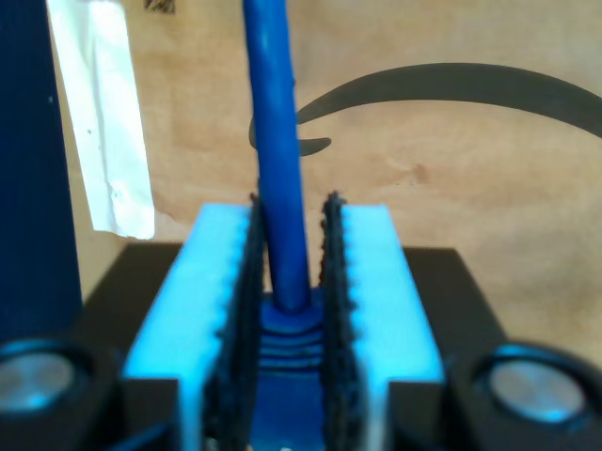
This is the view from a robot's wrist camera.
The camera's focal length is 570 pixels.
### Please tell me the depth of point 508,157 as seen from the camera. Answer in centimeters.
It's 36.7 cm away.

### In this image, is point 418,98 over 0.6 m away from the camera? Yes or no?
no

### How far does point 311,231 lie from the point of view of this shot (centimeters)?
40.6 cm, roughly.

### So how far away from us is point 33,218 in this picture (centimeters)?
44.7 cm.

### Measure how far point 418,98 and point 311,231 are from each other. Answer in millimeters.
Estimated: 118 mm.

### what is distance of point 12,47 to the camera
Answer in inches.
About 14.3 in from the camera.

